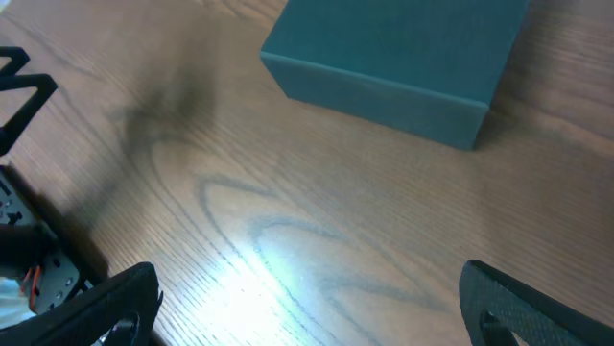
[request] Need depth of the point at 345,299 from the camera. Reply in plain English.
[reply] Estimated at 0.293 metres.
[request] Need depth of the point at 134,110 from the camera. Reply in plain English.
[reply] Estimated at 0.454 metres.
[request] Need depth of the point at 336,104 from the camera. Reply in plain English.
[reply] Estimated at 0.328 metres.
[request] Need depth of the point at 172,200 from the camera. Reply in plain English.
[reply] Estimated at 0.387 metres.
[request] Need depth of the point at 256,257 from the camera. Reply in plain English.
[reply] Estimated at 0.332 metres.
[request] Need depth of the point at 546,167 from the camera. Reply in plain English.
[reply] Estimated at 0.273 metres.
